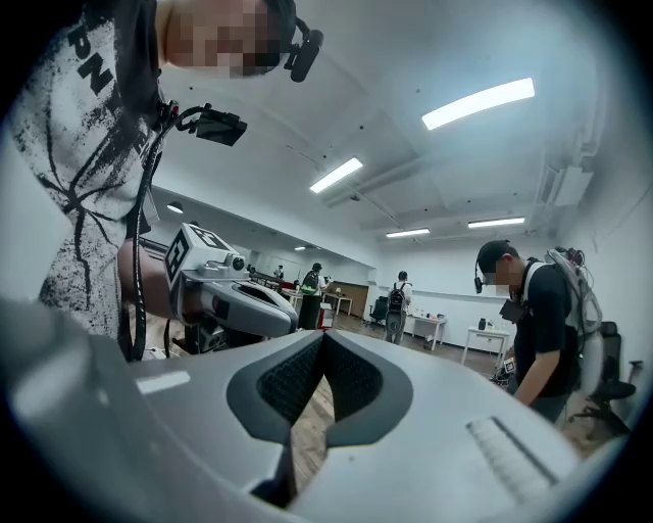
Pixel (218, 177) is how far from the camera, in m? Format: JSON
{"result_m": 2.95}
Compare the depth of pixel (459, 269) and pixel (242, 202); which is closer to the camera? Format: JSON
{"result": "pixel (242, 202)"}
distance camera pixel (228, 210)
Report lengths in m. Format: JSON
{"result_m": 3.15}
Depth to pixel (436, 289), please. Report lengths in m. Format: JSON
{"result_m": 4.73}
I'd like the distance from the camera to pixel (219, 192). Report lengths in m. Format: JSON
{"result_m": 3.00}
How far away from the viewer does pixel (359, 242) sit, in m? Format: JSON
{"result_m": 6.22}
